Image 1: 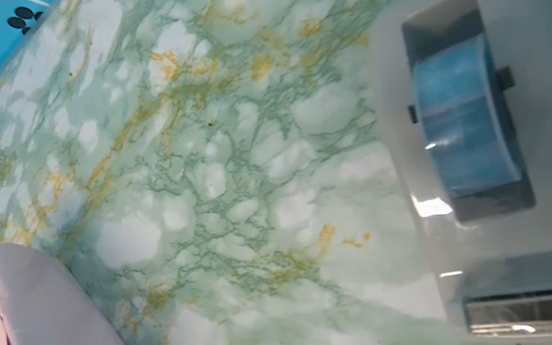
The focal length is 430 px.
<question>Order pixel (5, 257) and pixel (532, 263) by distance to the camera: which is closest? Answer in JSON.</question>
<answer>{"estimate": "pixel (532, 263)"}</answer>
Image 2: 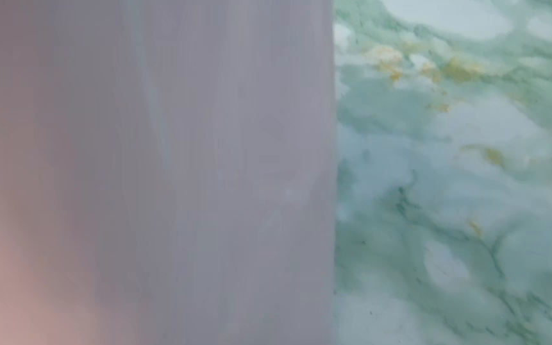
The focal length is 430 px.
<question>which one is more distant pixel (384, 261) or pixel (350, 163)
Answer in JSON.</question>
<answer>{"estimate": "pixel (350, 163)"}</answer>
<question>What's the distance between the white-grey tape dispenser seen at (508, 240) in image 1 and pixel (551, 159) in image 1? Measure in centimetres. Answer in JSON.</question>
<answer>{"estimate_cm": 2.6}</answer>
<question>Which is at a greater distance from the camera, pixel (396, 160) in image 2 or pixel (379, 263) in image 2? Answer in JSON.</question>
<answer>{"estimate": "pixel (396, 160) in image 2"}</answer>
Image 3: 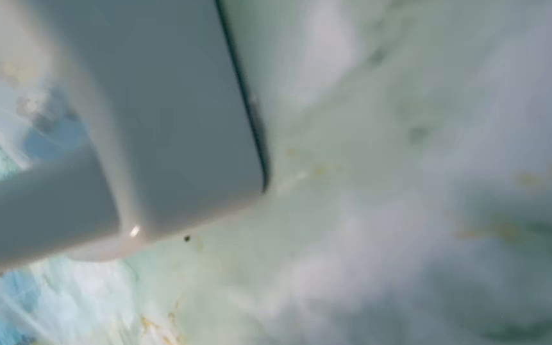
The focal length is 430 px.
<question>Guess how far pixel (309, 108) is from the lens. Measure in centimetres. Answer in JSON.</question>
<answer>{"estimate_cm": 6.3}</answer>
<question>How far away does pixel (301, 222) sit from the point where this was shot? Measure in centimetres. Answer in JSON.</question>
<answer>{"estimate_cm": 7.0}</answer>
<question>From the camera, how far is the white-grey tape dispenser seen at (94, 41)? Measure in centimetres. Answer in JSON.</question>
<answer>{"estimate_cm": 5.5}</answer>
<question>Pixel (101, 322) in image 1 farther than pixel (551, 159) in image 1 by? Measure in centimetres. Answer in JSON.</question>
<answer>{"estimate_cm": 16.8}</answer>
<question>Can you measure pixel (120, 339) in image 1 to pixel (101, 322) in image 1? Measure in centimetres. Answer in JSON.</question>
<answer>{"estimate_cm": 2.1}</answer>
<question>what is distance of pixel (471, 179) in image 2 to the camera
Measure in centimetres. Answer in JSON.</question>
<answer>{"estimate_cm": 23.4}</answer>
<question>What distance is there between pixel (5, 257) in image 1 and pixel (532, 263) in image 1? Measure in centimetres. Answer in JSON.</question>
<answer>{"estimate_cm": 33.5}</answer>
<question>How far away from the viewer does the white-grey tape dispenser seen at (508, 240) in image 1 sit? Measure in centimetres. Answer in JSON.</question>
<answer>{"estimate_cm": 14.6}</answer>
